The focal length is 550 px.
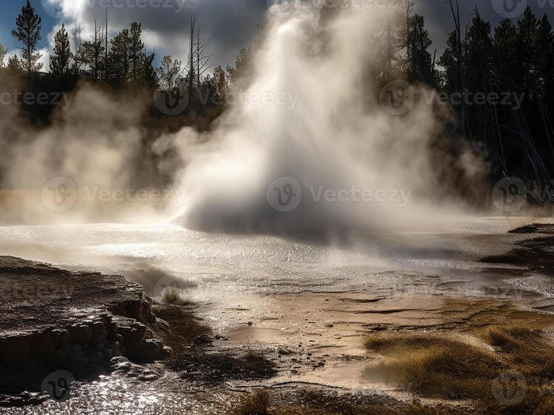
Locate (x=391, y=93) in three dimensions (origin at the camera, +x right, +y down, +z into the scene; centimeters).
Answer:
(634, -635, 3083)

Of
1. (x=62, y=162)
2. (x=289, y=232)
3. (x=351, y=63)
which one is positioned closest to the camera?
(x=289, y=232)

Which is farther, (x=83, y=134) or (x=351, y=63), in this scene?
(x=83, y=134)

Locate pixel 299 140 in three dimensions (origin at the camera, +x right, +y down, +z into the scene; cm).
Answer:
(58, -179, 1467)

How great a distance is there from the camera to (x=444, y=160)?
74.9 ft

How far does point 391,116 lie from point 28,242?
56.9 ft

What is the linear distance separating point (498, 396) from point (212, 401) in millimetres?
1964

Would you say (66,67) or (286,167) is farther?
(66,67)

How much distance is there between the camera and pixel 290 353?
16.0ft

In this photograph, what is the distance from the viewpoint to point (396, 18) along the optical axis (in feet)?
136

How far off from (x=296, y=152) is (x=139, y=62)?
3332cm

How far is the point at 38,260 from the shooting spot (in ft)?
26.9

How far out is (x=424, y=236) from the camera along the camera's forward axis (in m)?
11.7

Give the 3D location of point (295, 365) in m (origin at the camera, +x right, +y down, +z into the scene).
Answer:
(0.15, 1.32, 4.59)

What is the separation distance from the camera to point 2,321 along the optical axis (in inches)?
166

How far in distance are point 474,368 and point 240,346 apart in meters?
1.99

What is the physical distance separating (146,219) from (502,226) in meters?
9.23

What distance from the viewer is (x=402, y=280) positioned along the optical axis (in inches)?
317

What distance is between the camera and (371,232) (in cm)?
1243

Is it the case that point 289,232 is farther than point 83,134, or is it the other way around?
point 83,134

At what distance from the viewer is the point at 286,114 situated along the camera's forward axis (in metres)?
14.9

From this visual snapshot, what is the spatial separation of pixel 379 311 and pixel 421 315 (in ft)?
1.56

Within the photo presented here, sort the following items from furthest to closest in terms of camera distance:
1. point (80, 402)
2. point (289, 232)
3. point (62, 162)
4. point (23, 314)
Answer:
point (62, 162) > point (289, 232) > point (23, 314) > point (80, 402)
